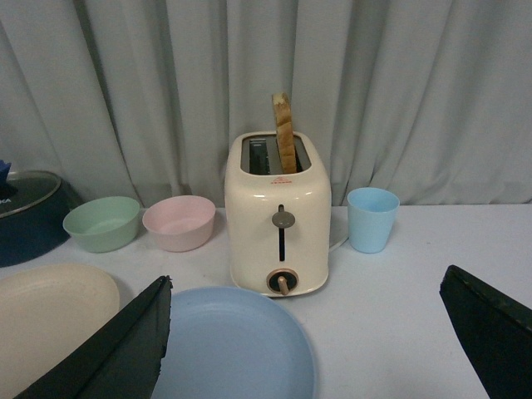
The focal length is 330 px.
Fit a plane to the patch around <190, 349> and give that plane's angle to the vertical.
Around 89°.
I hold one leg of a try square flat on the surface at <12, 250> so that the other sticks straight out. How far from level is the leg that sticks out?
Around 8°.
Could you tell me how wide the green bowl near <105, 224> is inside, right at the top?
Around 11 cm.
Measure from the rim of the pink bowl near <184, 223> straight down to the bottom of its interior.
Around 4 cm.
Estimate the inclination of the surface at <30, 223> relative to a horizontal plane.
Around 87°.
